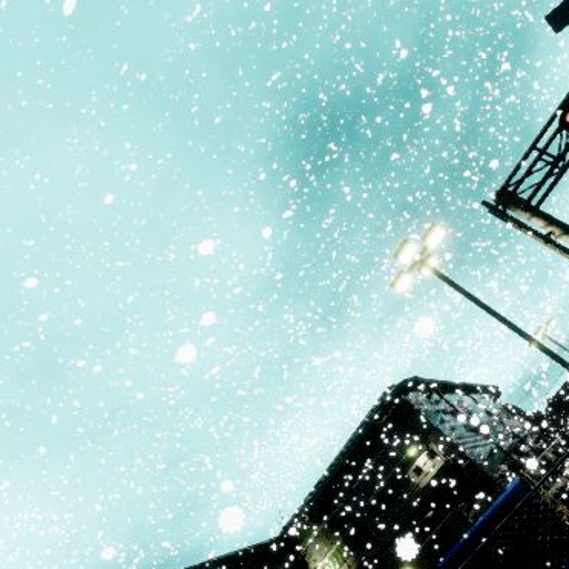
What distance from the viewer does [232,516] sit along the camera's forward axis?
2.11m

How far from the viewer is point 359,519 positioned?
109 feet

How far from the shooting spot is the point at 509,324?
546 inches

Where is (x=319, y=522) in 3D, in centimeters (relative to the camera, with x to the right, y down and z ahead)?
(279, 1847, 3538)

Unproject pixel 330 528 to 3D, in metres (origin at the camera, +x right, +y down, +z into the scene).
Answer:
(3.57, 18.72, 34.81)

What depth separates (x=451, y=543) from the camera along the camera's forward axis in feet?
70.8

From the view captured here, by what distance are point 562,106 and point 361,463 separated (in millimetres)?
27112

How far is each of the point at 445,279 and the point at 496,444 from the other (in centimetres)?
2634

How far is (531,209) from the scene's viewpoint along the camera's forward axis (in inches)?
569

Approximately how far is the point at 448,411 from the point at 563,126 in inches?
1109

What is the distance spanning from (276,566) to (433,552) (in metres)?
17.0

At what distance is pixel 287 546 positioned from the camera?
36773 mm

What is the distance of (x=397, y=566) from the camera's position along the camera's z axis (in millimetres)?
28465

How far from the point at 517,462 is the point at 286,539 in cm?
1929

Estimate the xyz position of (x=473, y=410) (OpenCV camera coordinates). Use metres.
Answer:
(17.38, 11.58, 42.16)

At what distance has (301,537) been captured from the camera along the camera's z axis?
36.2 meters

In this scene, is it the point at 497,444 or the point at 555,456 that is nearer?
the point at 497,444

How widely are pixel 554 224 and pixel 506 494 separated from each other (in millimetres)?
8060

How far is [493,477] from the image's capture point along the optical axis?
92.6ft
